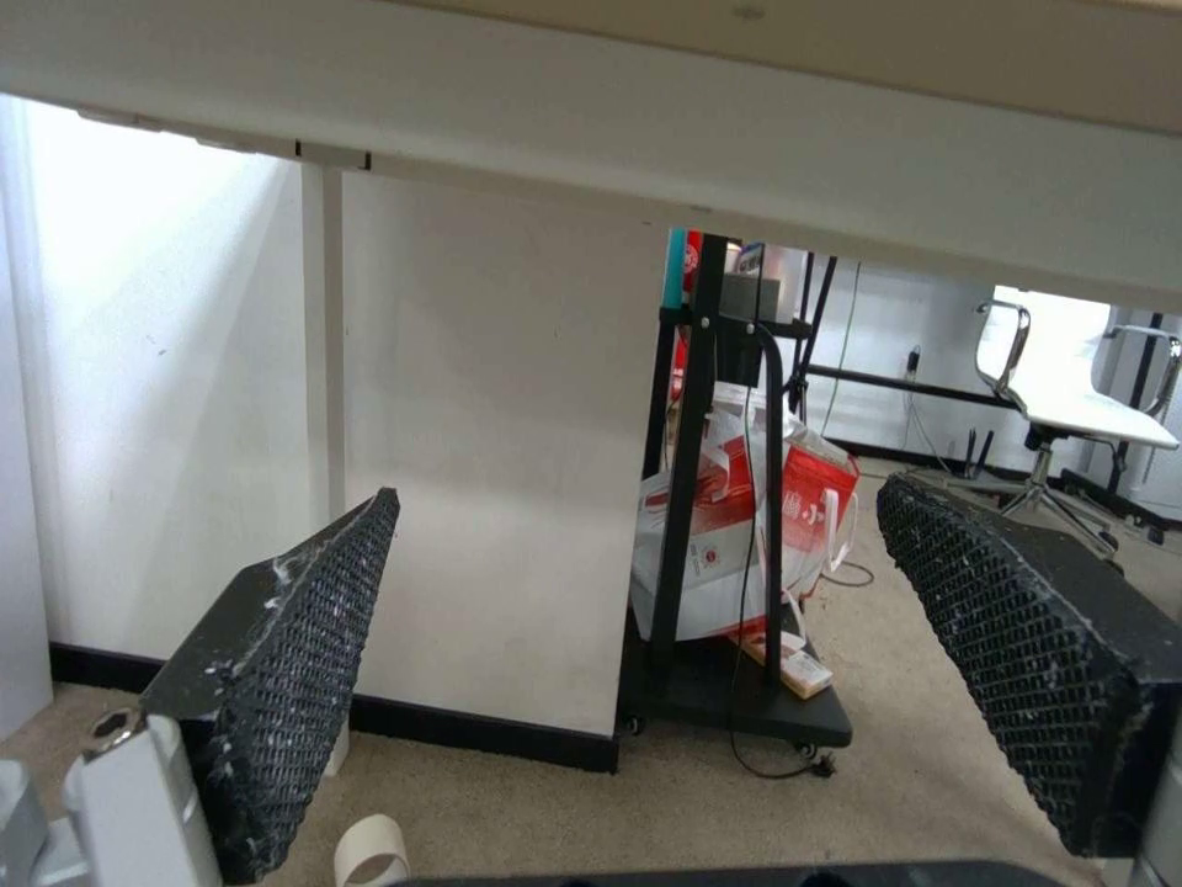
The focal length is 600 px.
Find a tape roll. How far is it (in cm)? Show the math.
Pixel: (371, 851)
Edge pixels: (335, 850), (404, 850)
Apparent span = 404 - 335 = 69 px
Actual span ≈ 8.2 cm
Depth = focal length × actual span / apparent span = 600 × 8.2 / 69 = 71.3 cm
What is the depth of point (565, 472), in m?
0.88
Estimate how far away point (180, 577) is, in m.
0.92
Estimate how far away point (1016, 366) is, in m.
2.17
